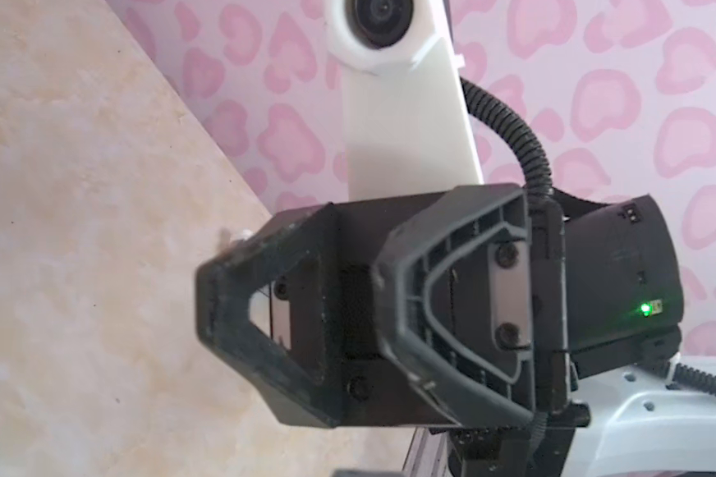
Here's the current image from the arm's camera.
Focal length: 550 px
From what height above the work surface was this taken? Approximately 0.360 m
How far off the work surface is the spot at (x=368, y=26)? Approximately 0.315 m
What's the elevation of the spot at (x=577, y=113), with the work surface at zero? Approximately 0.331 m
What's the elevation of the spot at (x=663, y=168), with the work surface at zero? Approximately 0.374 m
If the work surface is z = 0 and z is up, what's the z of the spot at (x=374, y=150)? Approximately 0.294 m
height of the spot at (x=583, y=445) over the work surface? Approximately 0.272 m
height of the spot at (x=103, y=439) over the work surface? Approximately 0.000 m
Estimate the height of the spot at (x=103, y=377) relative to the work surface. Approximately 0.000 m
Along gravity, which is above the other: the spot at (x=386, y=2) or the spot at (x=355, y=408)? The spot at (x=386, y=2)
